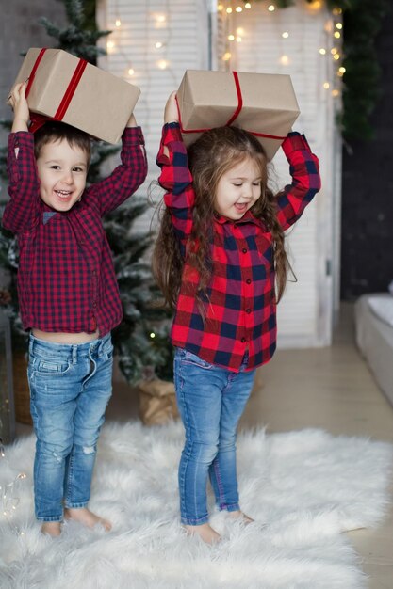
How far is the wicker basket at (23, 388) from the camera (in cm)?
288.7
